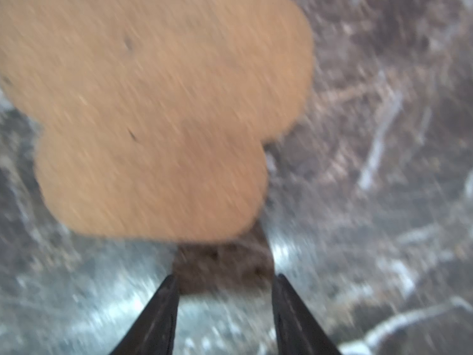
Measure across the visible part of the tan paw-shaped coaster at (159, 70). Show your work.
Real size ≈ 10.9 cm
Edges: (19, 108), (303, 108)
Size in pixels = 303 − 19 = 284 px
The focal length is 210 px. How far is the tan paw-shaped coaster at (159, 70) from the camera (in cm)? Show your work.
Distance = focal length × real size ÷ size in pixels = 210 × 10.9 ÷ 284 = 8.1 cm
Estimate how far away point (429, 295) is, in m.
0.108
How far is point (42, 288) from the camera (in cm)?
9.5
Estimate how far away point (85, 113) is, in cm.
8.0
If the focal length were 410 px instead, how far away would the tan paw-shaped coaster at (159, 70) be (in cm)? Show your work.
Distance = focal length × real size ÷ size in pixels = 410 × 10.9 ÷ 284 = 15.7 cm
